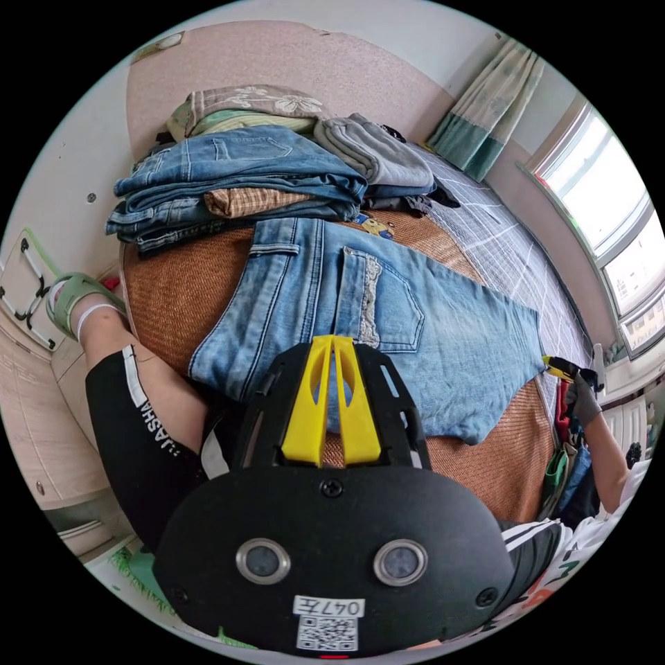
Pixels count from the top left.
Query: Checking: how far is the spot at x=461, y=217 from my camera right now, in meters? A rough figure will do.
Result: About 0.81 meters.
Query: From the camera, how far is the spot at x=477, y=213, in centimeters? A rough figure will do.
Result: About 98 centimeters.
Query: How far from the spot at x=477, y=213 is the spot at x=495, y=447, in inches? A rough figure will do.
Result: About 56 inches.
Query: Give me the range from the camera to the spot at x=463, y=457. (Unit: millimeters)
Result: About 356 millimeters.
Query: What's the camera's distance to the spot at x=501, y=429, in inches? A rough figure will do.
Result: About 17 inches.
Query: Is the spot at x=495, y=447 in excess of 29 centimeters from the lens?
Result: Yes.
